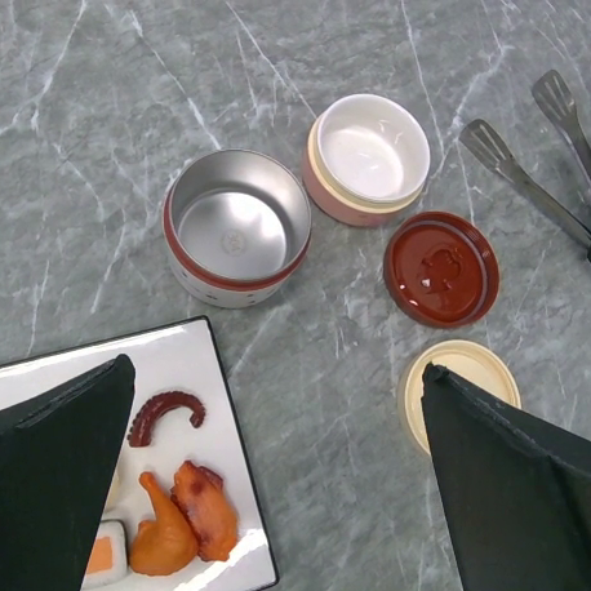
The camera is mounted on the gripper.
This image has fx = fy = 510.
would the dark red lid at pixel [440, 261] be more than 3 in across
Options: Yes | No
Yes
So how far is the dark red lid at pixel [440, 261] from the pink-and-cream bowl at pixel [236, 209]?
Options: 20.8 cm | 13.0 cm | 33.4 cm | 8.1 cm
20.8 cm
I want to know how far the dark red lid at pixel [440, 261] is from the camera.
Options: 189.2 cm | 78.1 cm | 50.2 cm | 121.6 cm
50.2 cm
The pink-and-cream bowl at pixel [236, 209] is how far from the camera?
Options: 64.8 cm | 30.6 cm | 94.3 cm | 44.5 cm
44.5 cm
